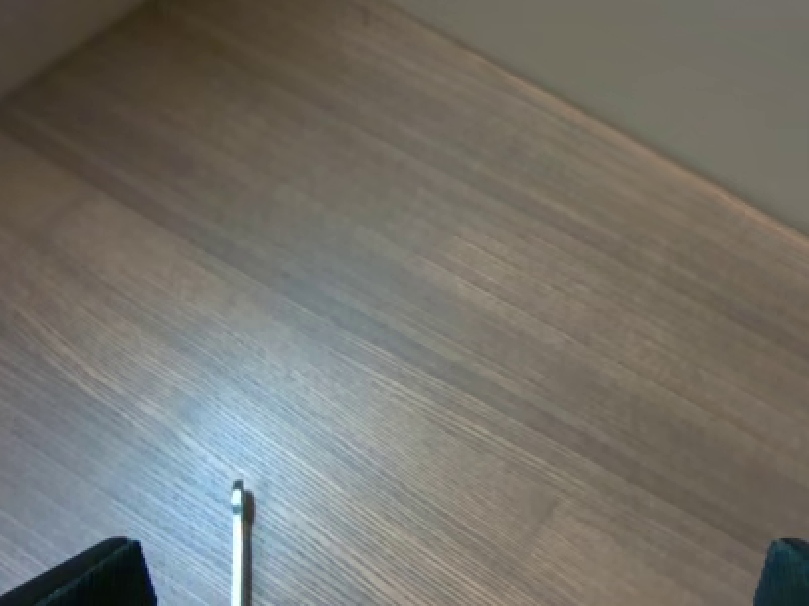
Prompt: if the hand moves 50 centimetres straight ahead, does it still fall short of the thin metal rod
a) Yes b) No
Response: b)

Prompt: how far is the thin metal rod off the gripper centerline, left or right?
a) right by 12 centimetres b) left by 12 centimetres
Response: b)

